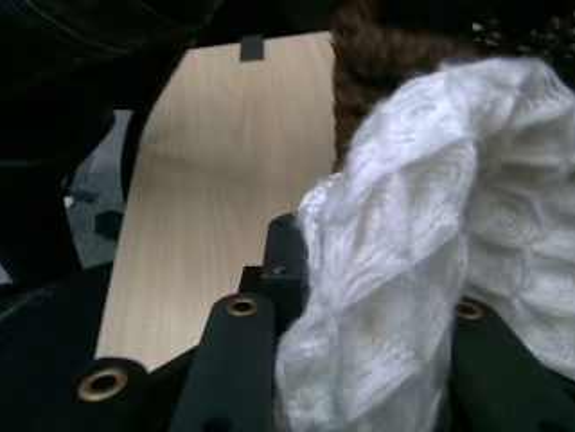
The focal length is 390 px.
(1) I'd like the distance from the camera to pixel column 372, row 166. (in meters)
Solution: 0.061 m, roughly.
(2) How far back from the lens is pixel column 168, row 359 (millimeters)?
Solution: That's 168 mm.
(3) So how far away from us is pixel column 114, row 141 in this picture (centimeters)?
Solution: 133.6 cm, roughly.
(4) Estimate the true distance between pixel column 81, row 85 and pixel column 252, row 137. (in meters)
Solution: roughly 0.114 m
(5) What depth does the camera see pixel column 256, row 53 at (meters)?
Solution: 0.341 m, roughly.
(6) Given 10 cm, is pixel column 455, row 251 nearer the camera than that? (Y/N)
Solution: Y.
